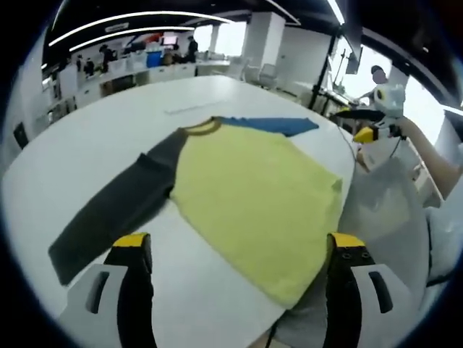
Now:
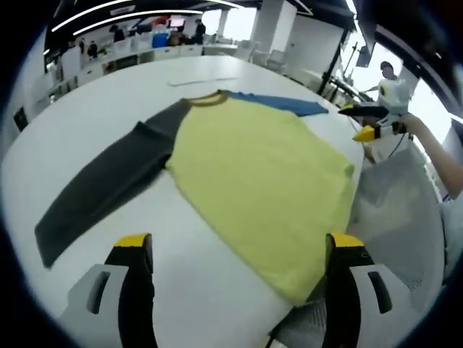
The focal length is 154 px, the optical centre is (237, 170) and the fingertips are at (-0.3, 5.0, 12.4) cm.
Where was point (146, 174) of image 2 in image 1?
[152, 204]
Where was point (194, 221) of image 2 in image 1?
[197, 243]
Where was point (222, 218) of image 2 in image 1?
[221, 239]
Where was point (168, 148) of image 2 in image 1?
[170, 178]
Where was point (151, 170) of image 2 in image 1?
[157, 200]
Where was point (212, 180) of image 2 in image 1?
[210, 207]
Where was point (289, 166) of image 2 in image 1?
[278, 188]
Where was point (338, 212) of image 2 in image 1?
[326, 225]
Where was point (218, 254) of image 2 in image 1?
[218, 270]
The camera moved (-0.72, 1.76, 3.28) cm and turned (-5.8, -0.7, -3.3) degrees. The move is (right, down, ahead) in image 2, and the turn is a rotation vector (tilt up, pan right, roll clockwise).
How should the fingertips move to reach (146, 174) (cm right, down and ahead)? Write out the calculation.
Match in image 1: (152, 204)
Lens distortion: too large to triangulate
Depth ≈ 18.6 cm
Right of the camera ≈ -12.6 cm
Down from the camera ≈ 0.5 cm
Offset = (right, down, depth) − fingertips = (-12.6, 0.5, 18.6) − (-0.3, 5.0, 12.4) = (-12.3, -4.5, 6.2) cm
Between the fingers? no
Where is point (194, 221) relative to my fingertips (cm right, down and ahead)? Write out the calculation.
Match in image 1: (197, 243)
Lens distortion: small
Without the rotation = (197, 243) rotated by (5.8, 0.7, 3.3) degrees = (197, 222)
Parallax in x = 197 − 194 = 3 px, too small to triangulate
Depth ≈ 16.4 cm
Right of the camera ≈ -5.0 cm
Down from the camera ≈ 5.8 cm
Offset = (right, down, depth) − fingertips = (-5.0, 5.8, 16.4) − (-0.3, 5.0, 12.4) = (-4.7, 0.8, 4.0) cm
Between the fingers? no
